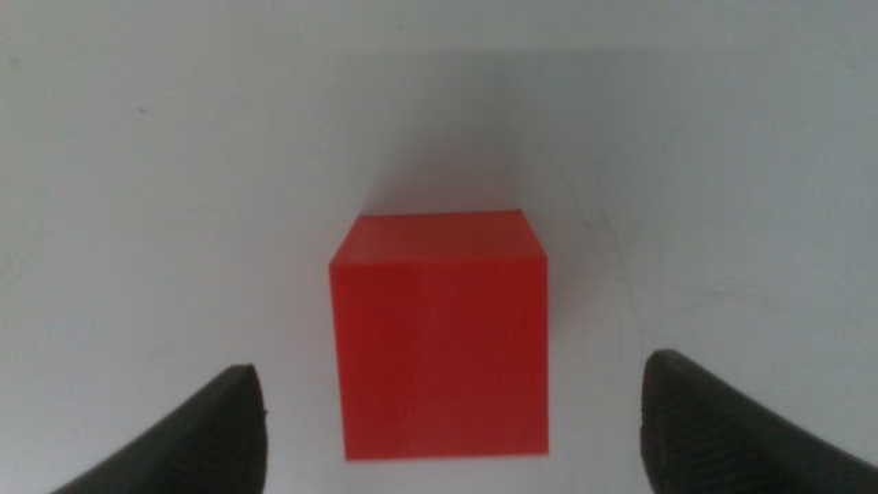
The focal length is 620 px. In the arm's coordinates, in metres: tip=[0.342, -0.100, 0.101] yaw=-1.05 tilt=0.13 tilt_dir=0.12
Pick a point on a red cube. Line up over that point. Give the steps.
Red cube: pixel (439, 336)
Where the gripper would land: (450, 353)
Error right in the image ≈ -0.002 m
Error up in the image ≈ 0.004 m
Image right, in the arm's axes = (cos(yaw), sin(yaw)) = (cos(-1.05), sin(-1.05)) = (0.498, -0.867)
Image up, in the arm's axes = (-sin(yaw), cos(yaw)) = (0.867, 0.498)
Move = error right × image right + error up × image up = -0.002 × (0.498, -0.867) + 0.004 × (0.867, 0.498) = (0.002, 0.004) m
Goal = tip + move = (0.342, -0.100) + (0.002, 0.004) = (0.344, -0.096) m
Length of the move = √(0.002² + 0.004²) = 0.004 m
Already lined up (within 0.02 m)? 0.004 < 0.02, so yes
